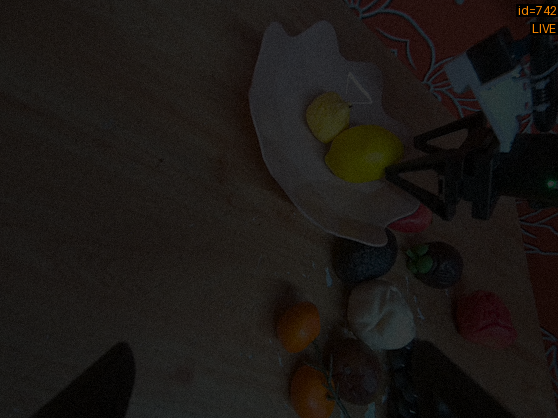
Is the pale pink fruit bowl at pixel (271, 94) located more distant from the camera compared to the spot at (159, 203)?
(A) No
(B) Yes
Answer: B
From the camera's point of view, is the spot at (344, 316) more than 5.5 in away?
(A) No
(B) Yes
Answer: B
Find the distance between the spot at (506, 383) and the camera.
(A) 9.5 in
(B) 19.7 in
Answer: B
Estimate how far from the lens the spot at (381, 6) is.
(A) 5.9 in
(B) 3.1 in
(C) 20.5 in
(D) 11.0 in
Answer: C
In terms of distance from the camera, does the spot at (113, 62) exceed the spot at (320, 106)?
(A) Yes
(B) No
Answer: B
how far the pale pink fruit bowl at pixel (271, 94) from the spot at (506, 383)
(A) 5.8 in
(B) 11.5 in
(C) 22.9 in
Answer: C
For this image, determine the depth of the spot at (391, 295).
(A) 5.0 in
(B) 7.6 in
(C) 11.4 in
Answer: C
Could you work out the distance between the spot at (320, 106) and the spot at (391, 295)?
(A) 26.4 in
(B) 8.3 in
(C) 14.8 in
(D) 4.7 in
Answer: B
